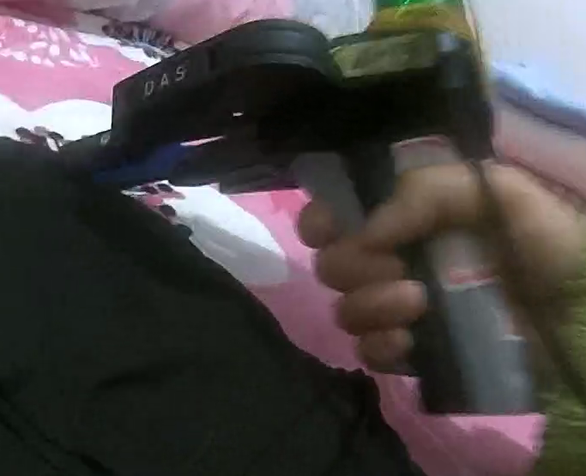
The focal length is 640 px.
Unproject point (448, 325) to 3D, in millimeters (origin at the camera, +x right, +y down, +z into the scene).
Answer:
(52, 28, 209)

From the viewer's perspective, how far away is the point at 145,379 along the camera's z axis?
184 millimetres

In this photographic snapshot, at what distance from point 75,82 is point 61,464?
0.34m

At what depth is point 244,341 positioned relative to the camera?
0.732 feet

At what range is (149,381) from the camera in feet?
0.60

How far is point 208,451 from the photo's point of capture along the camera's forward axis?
0.562ft

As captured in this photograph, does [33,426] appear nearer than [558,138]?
Yes

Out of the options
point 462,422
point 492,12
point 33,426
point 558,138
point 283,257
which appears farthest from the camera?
point 492,12

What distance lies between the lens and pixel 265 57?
19.8cm

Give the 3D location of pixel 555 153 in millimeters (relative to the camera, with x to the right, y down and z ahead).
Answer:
(170, -59, 394)

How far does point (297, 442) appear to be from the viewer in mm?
191

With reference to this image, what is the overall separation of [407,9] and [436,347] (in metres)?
0.12

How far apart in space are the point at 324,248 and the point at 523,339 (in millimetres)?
80

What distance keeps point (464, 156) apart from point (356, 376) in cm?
9.2

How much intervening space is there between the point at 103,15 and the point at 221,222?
0.41 m

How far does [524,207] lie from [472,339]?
1.94 inches

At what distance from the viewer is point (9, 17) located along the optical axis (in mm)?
493

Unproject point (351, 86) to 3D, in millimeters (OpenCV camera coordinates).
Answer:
(20, -51, 210)

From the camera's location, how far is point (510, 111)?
15.92 inches

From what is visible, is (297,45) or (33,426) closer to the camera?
(33,426)

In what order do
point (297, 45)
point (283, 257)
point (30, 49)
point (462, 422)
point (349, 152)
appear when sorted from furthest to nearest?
point (30, 49), point (283, 257), point (462, 422), point (349, 152), point (297, 45)

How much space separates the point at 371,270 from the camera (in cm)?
22.1

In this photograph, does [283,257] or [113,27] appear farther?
[113,27]
